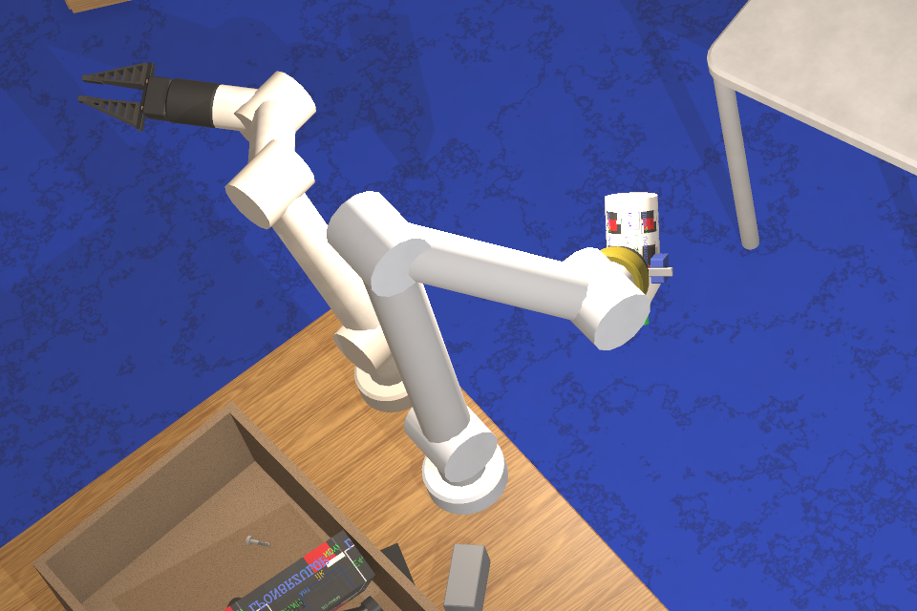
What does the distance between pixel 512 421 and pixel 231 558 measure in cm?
93.2

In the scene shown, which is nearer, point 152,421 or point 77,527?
point 77,527

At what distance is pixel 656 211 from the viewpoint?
286.0 cm

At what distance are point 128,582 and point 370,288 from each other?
603 mm

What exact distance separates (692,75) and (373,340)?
135.2cm

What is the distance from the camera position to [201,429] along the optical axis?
9.635 feet

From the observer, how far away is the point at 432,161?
412.7 centimetres

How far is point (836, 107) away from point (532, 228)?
70.5cm

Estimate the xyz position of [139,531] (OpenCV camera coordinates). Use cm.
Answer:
(-38.0, 27.0, 296.5)

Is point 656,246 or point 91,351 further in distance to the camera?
point 91,351

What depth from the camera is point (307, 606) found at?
2769 millimetres

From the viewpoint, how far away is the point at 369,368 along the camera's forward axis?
295.9cm

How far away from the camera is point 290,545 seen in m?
2.963

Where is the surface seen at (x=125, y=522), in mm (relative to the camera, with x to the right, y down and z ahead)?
(-393, 257, 2936)

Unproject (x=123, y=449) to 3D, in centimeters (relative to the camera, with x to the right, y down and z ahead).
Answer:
(-53.0, 22.7, 393.1)

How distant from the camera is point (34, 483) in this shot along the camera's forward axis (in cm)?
392.8

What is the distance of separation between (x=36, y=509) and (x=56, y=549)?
103.6cm

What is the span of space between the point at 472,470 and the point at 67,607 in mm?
501

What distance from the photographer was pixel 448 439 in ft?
9.299

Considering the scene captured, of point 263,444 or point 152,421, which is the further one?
point 152,421

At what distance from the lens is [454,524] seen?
115.70 inches
